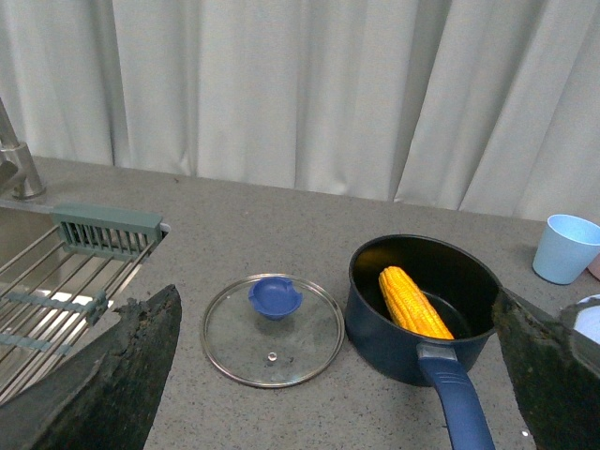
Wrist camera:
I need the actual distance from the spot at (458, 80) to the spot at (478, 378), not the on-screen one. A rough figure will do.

They're about 437mm apart.

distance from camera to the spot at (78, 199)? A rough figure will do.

Around 682mm.

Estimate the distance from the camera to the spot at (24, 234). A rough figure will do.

650mm from the camera.

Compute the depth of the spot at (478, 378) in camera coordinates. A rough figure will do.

It's 407mm away.

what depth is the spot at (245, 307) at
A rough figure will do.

It's 472mm away.

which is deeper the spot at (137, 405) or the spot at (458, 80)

It would be the spot at (458, 80).

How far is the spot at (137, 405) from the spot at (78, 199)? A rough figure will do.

Roughly 716mm.

